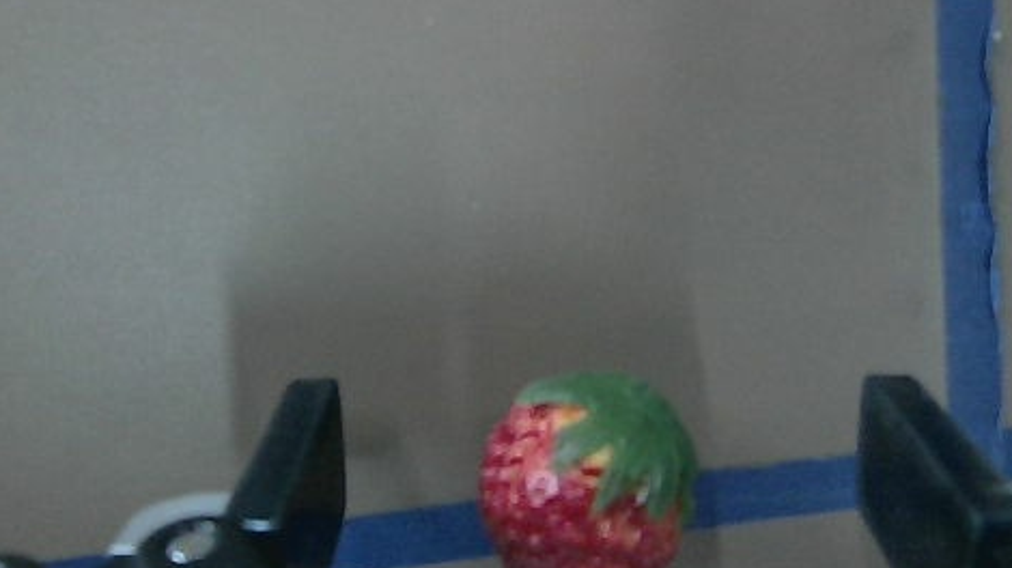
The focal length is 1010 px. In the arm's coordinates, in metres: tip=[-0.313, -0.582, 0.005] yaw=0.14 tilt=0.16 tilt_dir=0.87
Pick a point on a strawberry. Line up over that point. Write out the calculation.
Strawberry: at (588, 465)
Spot straight below the gripper: (600, 421)
Gap right in the picture ~ -0.005 m
Gap up in the picture ~ 0.002 m
Picture right, in the arm's axes = (cos(yaw), sin(yaw)) = (cos(0.14), sin(0.14)) = (0.990, 0.140)
Picture up, in the arm's axes = (-sin(yaw), cos(yaw)) = (-0.140, 0.990)
Move = gap right * picture right + gap up * picture up = -0.005 * (0.990, 0.140) + 0.002 * (-0.140, 0.990) = (-0.005, 0.001) m
New position = tip + move = (-0.313, -0.582) + (-0.005, 0.001) = (-0.318, -0.581) m
Distance to move = sqrt((-0.005)**2 + 0.001**2) = 0.005 m
Lined up before moving (within 0.02 m)? 0.005 < 0.02, so yes
